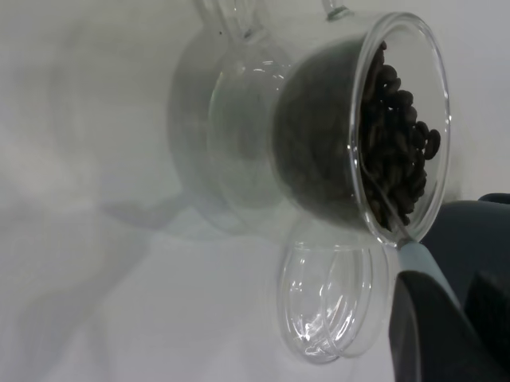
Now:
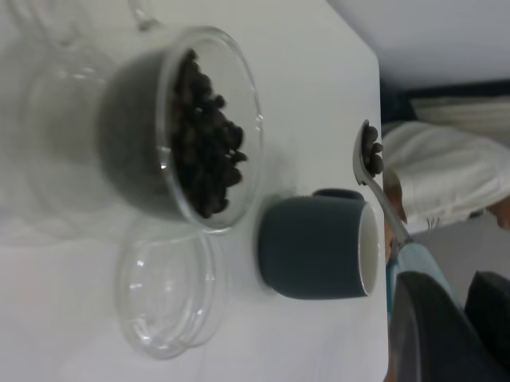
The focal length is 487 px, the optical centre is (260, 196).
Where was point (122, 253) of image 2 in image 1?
[283, 252]
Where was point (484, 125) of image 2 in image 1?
out of view
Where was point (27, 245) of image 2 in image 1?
[200, 239]
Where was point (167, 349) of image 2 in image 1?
[320, 355]
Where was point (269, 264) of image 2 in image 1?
hidden
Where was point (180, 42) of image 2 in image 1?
[376, 30]
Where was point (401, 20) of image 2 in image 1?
out of view
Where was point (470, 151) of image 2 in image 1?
out of view
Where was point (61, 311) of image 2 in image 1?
[226, 306]
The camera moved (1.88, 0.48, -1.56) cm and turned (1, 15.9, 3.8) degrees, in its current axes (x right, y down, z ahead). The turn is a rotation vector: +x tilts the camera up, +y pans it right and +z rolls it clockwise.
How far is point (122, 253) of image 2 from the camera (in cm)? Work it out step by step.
In image 1: (283, 252)
Lens distortion: small
Without the rotation = (283, 252) rotated by (-1, -15.9, -3.8) degrees = (150, 265)
Shift in x = 150 − 122 = 28 px
Pixels from centre = 150 − 260 = -110 px
Depth = (focal length × move right − pixels from centre × move ahead) / shift = (487 × 1.88 − (-110) × (-1.56)) / 28 = (915.56 − 171.6) / 28 = 743.96 / 28 = 26.6 cm
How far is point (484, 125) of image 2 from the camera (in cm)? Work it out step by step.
In image 1: out of view, so can't triangulate
Depth ≈ 121.8 cm
